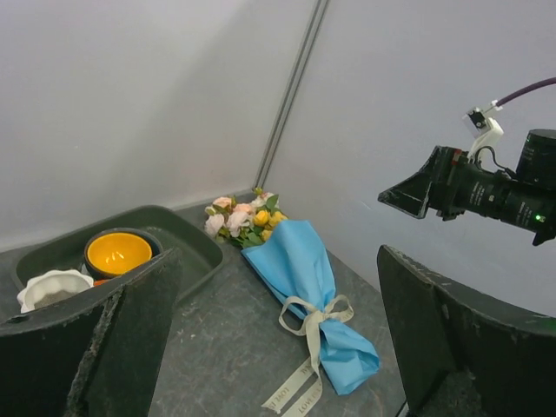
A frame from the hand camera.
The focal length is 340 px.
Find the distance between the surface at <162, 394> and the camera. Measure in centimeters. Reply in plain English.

The surface at <162, 394> appears at a camera distance of 53.6 cm.

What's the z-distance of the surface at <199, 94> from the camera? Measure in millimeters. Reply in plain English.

The surface at <199, 94> is at a depth of 809 mm.

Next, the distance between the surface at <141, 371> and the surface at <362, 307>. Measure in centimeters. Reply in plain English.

The distance separating the surface at <141, 371> and the surface at <362, 307> is roughly 81.3 cm.

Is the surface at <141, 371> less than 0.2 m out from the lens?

Yes.

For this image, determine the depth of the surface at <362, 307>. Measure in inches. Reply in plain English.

Looking through the camera, the surface at <362, 307> is about 33.7 in away.

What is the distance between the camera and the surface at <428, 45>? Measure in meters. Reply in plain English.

The depth of the surface at <428, 45> is 0.777 m.

